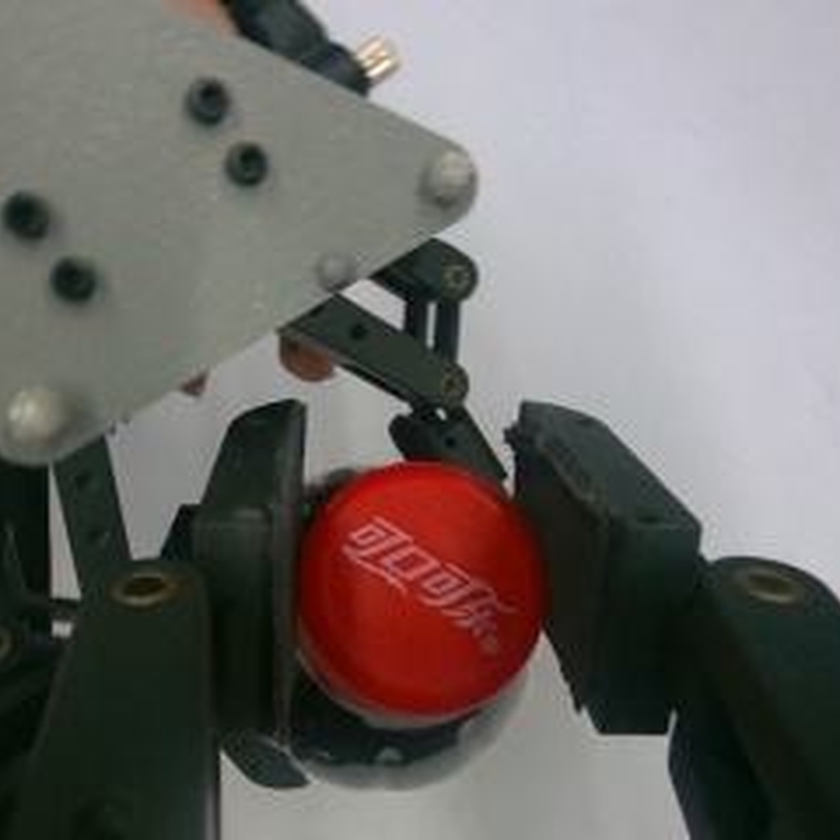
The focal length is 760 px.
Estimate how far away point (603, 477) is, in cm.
10.3
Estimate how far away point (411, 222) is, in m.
0.072
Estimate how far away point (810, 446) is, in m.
0.298
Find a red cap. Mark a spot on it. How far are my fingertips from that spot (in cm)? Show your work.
Where the fingertips would meet: at (402, 463), depth ≈ 11.2 cm
Red cap: at (418, 586), depth ≈ 10.4 cm
Ahead = object depth - fingertip depth = 10.4 - 11.2 = -0.8 cm
Right of the fingertips ≈ 0.2 cm
Down from the fingertips ≈ 1.6 cm
Distance = sqrt(ahead^2 + right^2 + down^2) = sqrt((-0.8)^2 + 0.2^2 + 1.6^2) = 1.8 cm
